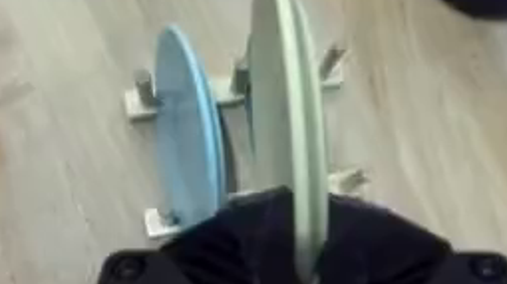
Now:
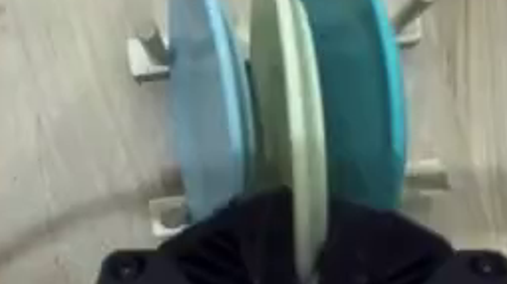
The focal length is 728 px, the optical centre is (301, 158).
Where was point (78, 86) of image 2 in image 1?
[95, 137]
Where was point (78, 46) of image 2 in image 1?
[92, 107]
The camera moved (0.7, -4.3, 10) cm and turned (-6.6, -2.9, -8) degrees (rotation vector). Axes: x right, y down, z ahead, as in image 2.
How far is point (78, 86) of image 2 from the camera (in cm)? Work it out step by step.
Same point in image 1: (95, 137)
Lens distortion: small
Without the rotation = (95, 137) rotated by (6.6, 2.9, 8) degrees = (143, 27)
Disparity in x = 143 - 78 = 65 px
Pixels from centre = 143 - 301 = -158 px
Depth = (focal length × move right - pixels from centre × move ahead) / disparity = (728 × 0.7 - (-158) × 10) / 65 = (509.6 - (-1580)) / 65 = 2089.6 / 65 = 32.1 cm
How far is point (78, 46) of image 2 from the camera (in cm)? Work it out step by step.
Same point in image 1: (92, 107)
Lens distortion: small
Without the rotation = (92, 107) rotated by (6.6, 2.9, 8) degrees = (143, -3)
Disparity in x = 143 - 78 = 65 px
Pixels from centre = 143 - 301 = -158 px
Depth = (focal length × move right - pixels from centre × move ahead) / disparity = (728 × 0.7 - (-158) × 10) / 65 = (509.6 - (-1580)) / 65 = 2089.6 / 65 = 32.1 cm
